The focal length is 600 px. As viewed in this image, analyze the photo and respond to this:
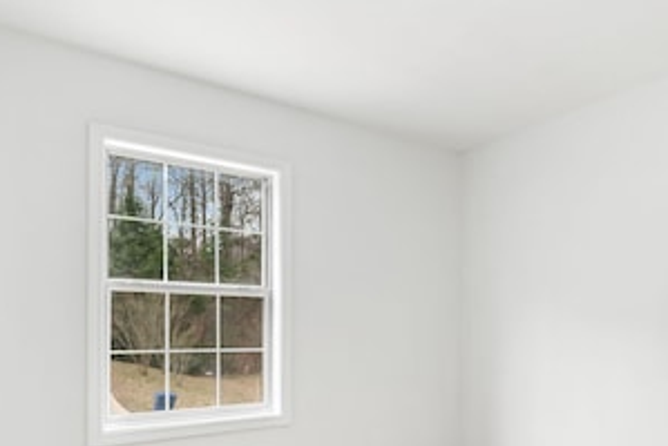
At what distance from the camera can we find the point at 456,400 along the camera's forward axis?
435 cm

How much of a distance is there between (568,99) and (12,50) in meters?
2.81

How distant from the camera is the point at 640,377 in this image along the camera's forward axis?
9.85 feet

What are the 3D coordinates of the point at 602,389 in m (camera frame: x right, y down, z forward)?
(1.57, 0.97, 3.22)

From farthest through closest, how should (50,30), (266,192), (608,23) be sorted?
(266,192)
(50,30)
(608,23)

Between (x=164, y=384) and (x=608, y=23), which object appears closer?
(x=608, y=23)

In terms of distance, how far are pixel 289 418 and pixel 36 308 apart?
1.41 m

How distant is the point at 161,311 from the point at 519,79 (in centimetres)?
232

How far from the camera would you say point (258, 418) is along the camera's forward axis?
358cm

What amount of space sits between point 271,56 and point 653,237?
2.22m

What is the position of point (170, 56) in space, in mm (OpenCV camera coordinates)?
(-755, -798, 3468)

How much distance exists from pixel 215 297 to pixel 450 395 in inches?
72.0

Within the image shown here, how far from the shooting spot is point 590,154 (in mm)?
3537

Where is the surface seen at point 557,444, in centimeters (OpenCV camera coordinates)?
(140, 140, 347)

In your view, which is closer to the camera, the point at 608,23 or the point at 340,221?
the point at 608,23

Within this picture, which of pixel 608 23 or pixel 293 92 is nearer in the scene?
pixel 608 23

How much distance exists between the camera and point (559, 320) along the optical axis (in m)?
3.60

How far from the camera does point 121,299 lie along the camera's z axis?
3.45 meters

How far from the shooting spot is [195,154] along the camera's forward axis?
12.1 ft

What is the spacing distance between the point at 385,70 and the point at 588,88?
1158 mm

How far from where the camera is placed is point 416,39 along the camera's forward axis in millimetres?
3028

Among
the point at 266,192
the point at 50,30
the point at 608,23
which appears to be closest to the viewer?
the point at 608,23

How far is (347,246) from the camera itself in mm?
4083
